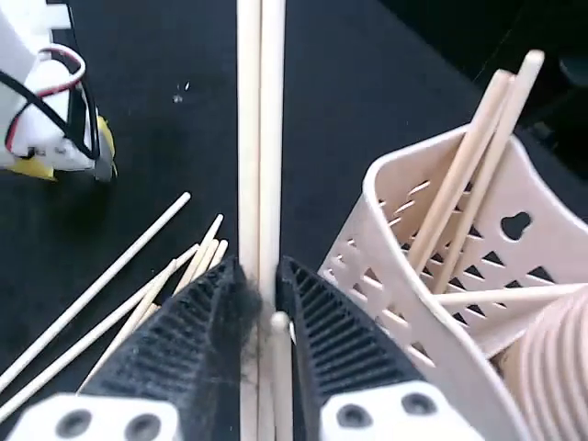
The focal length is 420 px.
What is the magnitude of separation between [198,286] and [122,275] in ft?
0.609

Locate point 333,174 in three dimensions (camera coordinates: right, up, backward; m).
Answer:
(0.036, 0.033, -0.341)

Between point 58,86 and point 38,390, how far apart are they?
0.559 feet

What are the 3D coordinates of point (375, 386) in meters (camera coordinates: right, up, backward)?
(0.017, -0.034, -0.082)

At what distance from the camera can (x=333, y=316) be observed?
0.103 m

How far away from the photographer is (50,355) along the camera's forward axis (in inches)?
9.73

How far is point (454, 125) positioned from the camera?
1.263ft

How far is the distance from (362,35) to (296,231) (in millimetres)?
243

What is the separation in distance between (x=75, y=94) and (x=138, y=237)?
0.101 meters

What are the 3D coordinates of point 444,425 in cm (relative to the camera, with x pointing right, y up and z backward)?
(2.7, -3.6, -7.2)

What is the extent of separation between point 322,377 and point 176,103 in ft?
1.045

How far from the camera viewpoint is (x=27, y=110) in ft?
0.731

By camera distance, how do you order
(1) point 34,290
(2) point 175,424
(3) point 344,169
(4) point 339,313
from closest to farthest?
(2) point 175,424
(4) point 339,313
(1) point 34,290
(3) point 344,169

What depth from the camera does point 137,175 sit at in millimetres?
318

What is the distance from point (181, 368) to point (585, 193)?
39.4 cm

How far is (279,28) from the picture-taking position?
0.116 meters

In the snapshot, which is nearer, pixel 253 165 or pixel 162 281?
pixel 253 165

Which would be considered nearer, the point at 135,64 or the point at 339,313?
the point at 339,313

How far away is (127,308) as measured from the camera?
265 millimetres

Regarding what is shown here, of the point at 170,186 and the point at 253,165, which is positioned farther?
the point at 170,186

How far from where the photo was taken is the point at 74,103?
23.6 cm

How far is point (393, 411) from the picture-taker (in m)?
0.074

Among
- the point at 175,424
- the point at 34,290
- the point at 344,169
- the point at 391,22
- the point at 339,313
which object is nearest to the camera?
the point at 175,424
